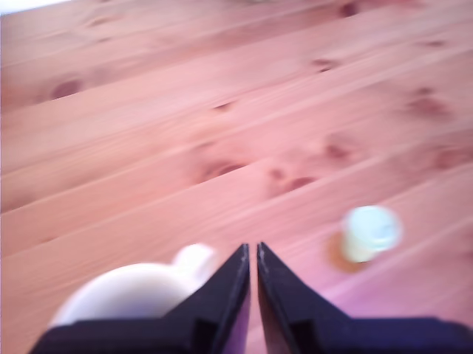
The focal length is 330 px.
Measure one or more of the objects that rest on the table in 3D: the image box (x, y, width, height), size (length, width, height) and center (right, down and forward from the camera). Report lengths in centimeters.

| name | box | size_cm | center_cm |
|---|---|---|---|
| white mug | [342, 206, 60, 57] | [6.2, 3.4, 4.2] | [11.4, 4.8, 26.2] |

